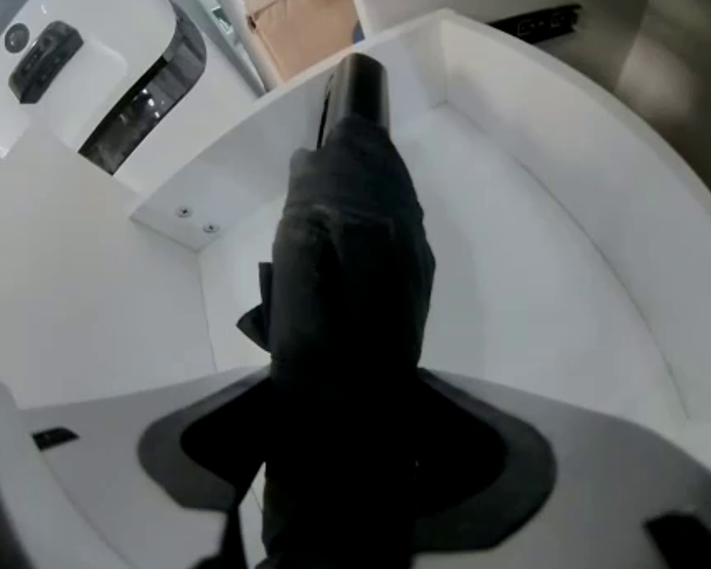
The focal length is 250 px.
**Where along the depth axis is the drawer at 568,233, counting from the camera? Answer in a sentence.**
The depth is 13.7 centimetres.

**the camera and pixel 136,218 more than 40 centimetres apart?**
no

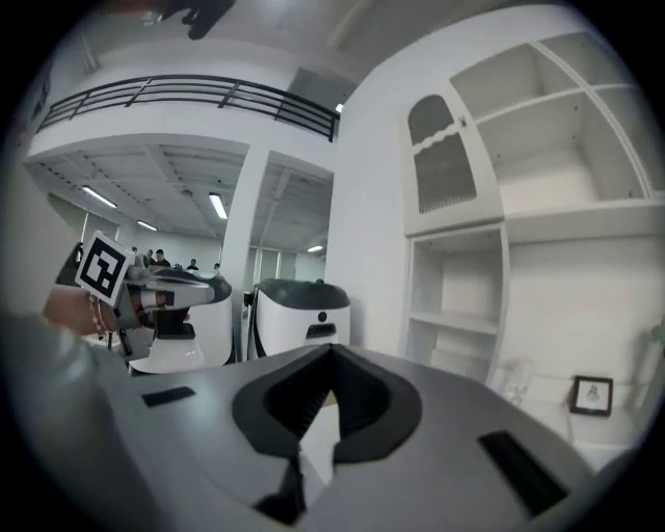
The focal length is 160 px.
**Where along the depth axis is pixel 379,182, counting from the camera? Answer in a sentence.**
The depth is 99.5 centimetres.

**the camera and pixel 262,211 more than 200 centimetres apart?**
yes

